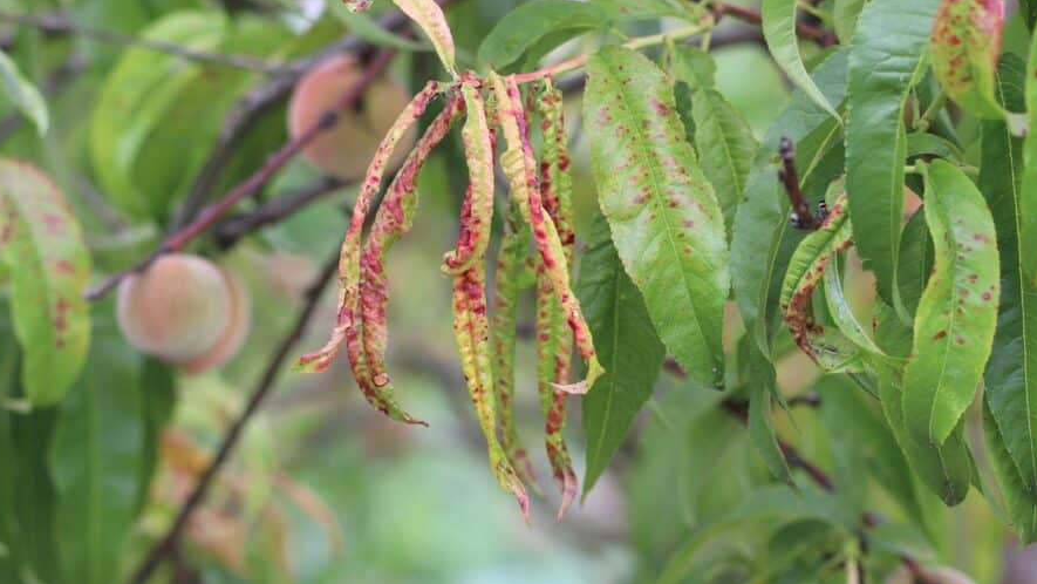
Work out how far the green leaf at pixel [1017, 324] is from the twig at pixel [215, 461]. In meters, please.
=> 0.530 meters
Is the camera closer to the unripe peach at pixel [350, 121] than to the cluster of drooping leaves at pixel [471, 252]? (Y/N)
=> N
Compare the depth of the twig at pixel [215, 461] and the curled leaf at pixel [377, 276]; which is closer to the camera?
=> the curled leaf
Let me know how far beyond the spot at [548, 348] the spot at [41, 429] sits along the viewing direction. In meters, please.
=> 0.355 meters
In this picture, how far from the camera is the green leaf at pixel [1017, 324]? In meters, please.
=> 0.524 meters
